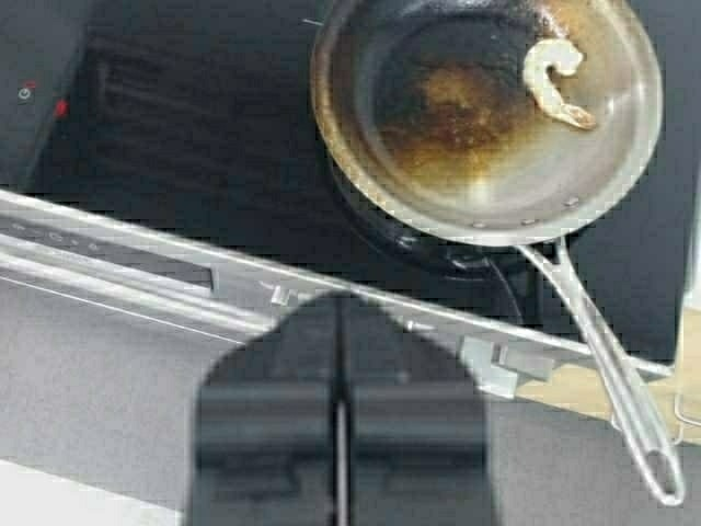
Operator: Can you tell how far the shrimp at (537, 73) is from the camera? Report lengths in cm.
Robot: 45.8 centimeters
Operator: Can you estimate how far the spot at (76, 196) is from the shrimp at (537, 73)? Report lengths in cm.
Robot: 29.6 centimeters
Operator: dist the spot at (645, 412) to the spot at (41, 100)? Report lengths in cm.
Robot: 39.5 centimeters
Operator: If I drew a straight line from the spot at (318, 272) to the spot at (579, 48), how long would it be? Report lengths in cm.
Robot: 21.8 centimeters
